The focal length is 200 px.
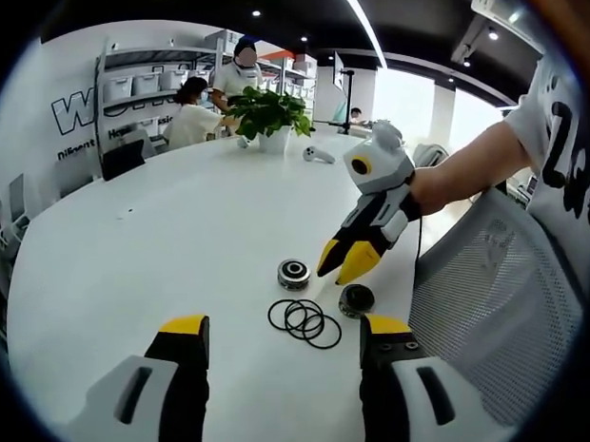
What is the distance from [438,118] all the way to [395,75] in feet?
4.872

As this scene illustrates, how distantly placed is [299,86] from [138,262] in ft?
13.839

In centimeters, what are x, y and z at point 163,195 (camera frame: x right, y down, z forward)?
(-36.3, -7.3, 46.8)

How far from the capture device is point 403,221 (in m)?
0.196

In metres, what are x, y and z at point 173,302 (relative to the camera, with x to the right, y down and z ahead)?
(-0.154, 0.103, 0.207)

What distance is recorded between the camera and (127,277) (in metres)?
0.224

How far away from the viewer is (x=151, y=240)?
0.304 metres

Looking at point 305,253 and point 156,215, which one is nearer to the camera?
point 305,253

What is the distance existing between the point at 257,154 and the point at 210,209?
51.8 centimetres

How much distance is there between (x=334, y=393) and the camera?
13.3 centimetres

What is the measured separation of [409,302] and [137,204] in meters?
0.630

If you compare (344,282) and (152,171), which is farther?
(152,171)

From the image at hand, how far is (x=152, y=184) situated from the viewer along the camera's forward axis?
21.06 inches

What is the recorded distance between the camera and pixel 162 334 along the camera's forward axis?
72 millimetres

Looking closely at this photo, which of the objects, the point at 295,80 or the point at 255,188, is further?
the point at 295,80

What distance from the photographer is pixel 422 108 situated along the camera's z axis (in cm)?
360.4

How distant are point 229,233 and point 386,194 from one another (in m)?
0.260

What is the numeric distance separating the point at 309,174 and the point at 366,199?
397 millimetres

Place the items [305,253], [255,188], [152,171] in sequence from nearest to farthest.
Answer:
[305,253] < [255,188] < [152,171]

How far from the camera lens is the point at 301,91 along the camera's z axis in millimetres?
3508

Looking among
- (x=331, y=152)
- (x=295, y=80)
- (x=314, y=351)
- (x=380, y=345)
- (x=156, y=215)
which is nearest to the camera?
(x=380, y=345)

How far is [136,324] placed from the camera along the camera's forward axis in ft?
0.541

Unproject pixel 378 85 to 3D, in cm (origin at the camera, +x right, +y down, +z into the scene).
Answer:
(208.4, -342.7, 389.7)
